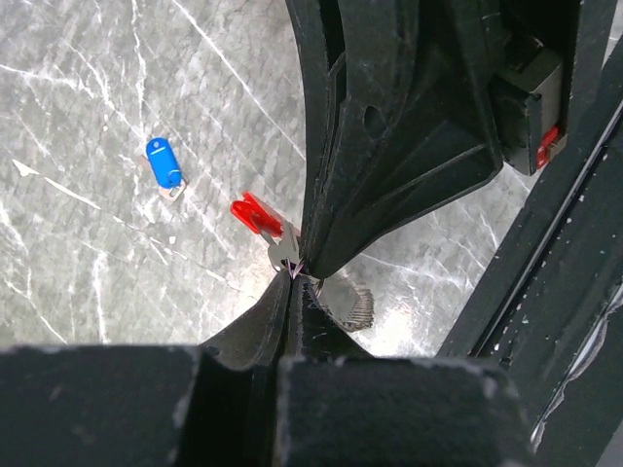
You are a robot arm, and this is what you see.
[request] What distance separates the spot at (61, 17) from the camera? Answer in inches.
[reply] 13.8
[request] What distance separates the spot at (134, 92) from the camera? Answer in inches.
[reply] 13.7
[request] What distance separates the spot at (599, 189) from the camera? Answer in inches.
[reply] 12.2
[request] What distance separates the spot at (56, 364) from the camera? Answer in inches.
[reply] 1.3
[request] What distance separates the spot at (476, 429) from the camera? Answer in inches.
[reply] 1.2
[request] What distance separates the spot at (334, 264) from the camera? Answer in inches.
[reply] 5.9
